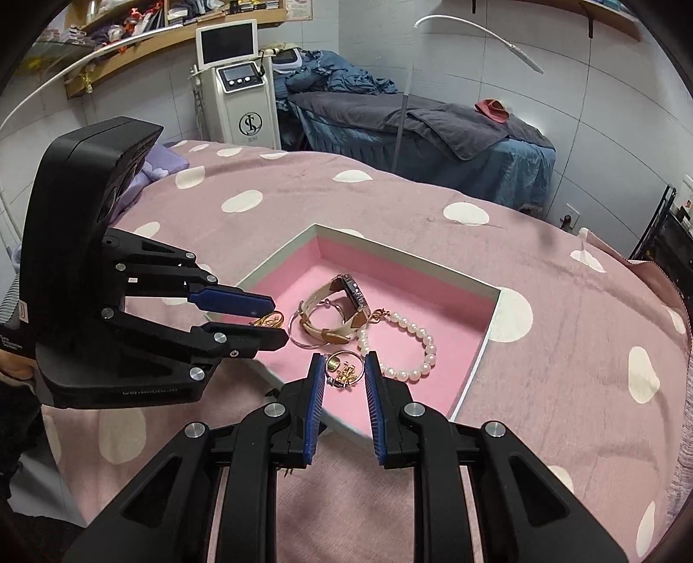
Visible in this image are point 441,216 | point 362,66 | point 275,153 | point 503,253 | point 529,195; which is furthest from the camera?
point 362,66

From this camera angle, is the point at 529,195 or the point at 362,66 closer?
the point at 529,195

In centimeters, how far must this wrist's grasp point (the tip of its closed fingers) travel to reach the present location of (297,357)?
10.5

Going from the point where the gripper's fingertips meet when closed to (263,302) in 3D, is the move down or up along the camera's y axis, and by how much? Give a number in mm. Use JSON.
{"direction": "up", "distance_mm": 29}

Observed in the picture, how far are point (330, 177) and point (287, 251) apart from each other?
0.800 feet

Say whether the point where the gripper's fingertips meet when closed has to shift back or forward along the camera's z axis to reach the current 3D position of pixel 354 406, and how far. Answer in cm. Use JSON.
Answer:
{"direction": "forward", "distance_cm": 6.0}

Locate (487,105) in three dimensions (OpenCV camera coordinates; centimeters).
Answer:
(45.4, -60.3, 60.9)

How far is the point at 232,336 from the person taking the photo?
136mm

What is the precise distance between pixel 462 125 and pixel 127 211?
92.0 centimetres

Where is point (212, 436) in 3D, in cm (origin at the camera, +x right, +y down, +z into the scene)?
(-4.2, 4.5, 6.6)

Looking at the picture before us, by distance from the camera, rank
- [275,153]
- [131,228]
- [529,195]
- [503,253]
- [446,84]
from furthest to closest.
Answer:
[446,84], [529,195], [275,153], [131,228], [503,253]

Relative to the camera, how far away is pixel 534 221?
332 millimetres

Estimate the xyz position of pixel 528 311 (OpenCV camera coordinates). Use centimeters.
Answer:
(18.4, 1.9, 22.3)

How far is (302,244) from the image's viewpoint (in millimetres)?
274

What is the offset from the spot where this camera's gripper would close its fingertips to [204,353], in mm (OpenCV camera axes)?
(-68, -7, -18)

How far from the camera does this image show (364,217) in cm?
35.3

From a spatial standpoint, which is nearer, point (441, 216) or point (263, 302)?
point (263, 302)

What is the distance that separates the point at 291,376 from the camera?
0.210 meters

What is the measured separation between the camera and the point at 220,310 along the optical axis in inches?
6.35

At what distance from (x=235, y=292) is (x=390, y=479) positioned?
0.538 feet

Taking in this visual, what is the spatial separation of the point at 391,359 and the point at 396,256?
0.301 ft

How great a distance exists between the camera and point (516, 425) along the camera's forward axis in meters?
0.154

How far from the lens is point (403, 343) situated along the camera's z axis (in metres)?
0.223

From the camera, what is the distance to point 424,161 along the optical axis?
760 mm

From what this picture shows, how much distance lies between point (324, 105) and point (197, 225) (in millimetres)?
1254

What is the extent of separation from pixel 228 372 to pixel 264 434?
17.0cm

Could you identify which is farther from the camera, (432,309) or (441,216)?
(441,216)
